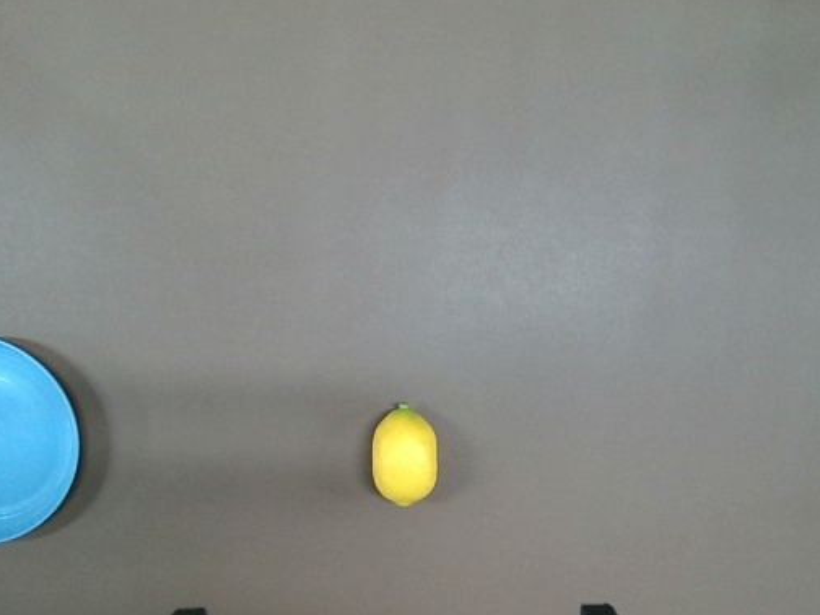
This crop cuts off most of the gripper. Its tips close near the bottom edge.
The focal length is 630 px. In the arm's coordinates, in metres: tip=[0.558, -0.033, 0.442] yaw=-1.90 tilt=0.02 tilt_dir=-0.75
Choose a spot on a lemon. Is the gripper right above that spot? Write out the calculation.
Lemon: at (404, 438)
Where the gripper would land: (419, 401)
Gap right in the image ≈ -0.013 m
Gap up in the image ≈ -0.026 m
Image right, in the arm's axes = (cos(yaw), sin(yaw)) = (cos(-1.90), sin(-1.90)) = (-0.323, -0.946)
Image up, in the arm's axes = (-sin(yaw), cos(yaw)) = (0.946, -0.323)
Move = gap right * image right + gap up * image up = -0.013 * (-0.323, -0.946) + (-0.026) * (0.946, -0.323) = (-0.020, 0.021) m
New position = tip + move = (0.558, -0.033) + (-0.020, 0.021) = (0.538, -0.012) m
Distance to move = sqrt((-0.020)^2 + 0.021^2) = 0.029 m
Lined up (within 0.02 m)? 0.029 >= 0.02, so no
